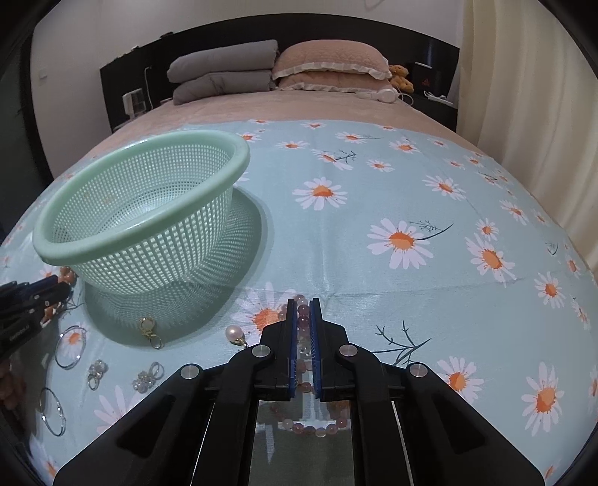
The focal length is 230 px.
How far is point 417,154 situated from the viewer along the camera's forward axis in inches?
13.78

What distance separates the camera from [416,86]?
1.17m

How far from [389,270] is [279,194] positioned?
0.14m

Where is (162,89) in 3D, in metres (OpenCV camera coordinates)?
(-1.038, -1.213, 1.211)

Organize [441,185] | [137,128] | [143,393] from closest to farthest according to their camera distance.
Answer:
[143,393], [441,185], [137,128]

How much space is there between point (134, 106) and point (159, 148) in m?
1.65

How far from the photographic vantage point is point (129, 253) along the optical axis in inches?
3.93

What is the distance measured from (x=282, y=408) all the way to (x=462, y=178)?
391mm

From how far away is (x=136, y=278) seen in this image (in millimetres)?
121

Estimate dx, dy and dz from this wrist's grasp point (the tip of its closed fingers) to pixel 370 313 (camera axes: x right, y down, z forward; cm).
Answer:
(4.9, 0.9, 2.1)

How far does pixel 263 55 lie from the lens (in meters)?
0.89

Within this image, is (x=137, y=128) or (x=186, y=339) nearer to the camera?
(x=186, y=339)

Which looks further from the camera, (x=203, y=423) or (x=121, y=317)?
(x=121, y=317)

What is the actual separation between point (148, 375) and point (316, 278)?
0.14 meters

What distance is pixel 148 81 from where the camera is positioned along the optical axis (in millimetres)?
1136

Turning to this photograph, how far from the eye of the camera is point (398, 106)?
805 mm

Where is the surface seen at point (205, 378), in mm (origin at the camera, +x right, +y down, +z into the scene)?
(-32, 45, 65)

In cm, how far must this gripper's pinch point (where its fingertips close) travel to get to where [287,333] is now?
3.9

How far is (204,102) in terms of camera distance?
0.87 meters

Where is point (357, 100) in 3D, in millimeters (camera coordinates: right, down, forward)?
(246, -619, 797)

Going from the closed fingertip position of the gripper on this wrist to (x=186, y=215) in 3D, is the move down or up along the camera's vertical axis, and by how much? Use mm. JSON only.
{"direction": "up", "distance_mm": 53}

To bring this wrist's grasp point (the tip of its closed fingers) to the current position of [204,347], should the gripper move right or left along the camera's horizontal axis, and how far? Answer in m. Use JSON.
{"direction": "left", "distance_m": 0.063}

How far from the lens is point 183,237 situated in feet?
0.41

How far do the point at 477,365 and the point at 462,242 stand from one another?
4.83 inches

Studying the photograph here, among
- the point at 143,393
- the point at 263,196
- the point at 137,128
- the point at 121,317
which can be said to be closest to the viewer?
the point at 143,393

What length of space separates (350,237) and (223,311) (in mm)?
119

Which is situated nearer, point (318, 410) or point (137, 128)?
point (318, 410)
